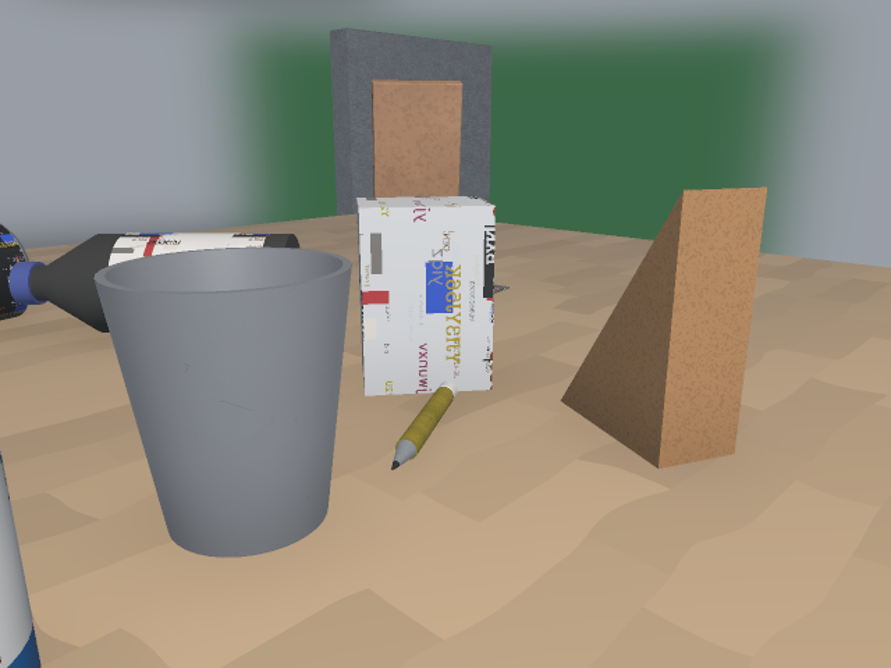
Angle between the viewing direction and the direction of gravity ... 74 degrees
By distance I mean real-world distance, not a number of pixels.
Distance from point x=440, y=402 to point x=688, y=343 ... 123 millimeters
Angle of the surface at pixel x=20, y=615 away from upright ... 0 degrees
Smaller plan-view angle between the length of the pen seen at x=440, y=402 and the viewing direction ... 14 degrees
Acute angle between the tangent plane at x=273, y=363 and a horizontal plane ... 82 degrees
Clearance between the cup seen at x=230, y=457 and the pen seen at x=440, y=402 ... 28 millimeters
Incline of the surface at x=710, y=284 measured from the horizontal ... 90 degrees
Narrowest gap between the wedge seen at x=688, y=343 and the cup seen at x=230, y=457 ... 125 millimeters
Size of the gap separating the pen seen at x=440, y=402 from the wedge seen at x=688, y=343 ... 55 millimeters
